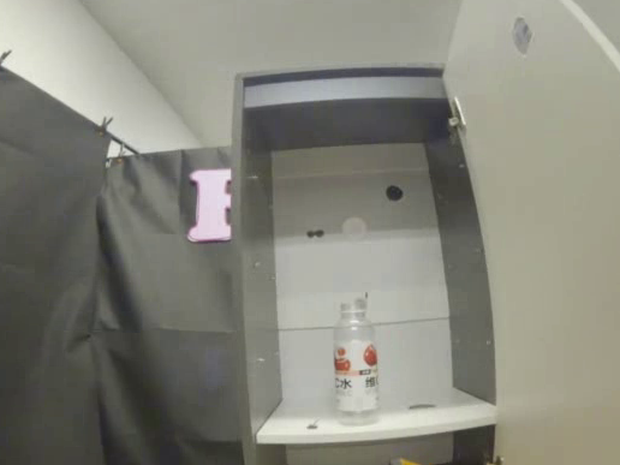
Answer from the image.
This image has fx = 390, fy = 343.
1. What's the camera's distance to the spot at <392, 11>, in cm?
Around 208.2 cm.
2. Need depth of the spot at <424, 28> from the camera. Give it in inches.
Around 87.8 in.
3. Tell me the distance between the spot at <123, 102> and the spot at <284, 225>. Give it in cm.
Around 208.7 cm.
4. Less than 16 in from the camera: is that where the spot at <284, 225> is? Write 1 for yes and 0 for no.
0
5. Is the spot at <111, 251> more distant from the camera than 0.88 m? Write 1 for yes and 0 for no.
1
